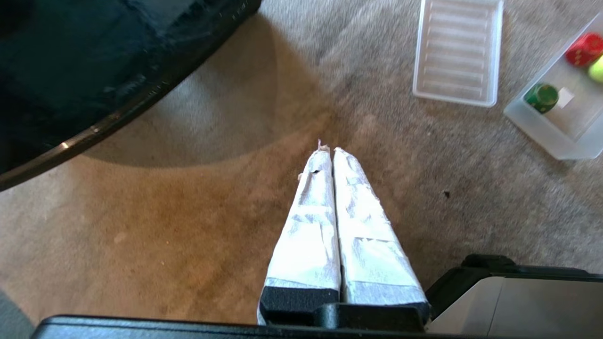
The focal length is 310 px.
quick q: the carpet at pixel x=188, y=212 under 43 centimetres from the cam? Answer yes or no.

no

I want to know how far the ribbed lid at pixel x=456, y=51 is from the camera.

The camera's distance to the ribbed lid at pixel x=456, y=51 comes out to 70.0 centimetres.

Tell me the distance from the viewpoint to point x=133, y=224.

The scene depth at point x=133, y=224 is 67.0 centimetres.

How far from the camera would you say point x=52, y=235 is?

Relative to the camera, point x=52, y=235 sits at a depth of 67.4 centimetres.

What's the camera's distance to point x=270, y=20?

Seen from the camera, point x=270, y=20 lies at a depth of 72.2 centimetres.

What depth would a depth sensor at the camera report for point x=107, y=175?

The depth of point x=107, y=175 is 68.7 centimetres.

the depth at point x=484, y=253?

The range from the camera to point x=484, y=253 is 64.2 centimetres.

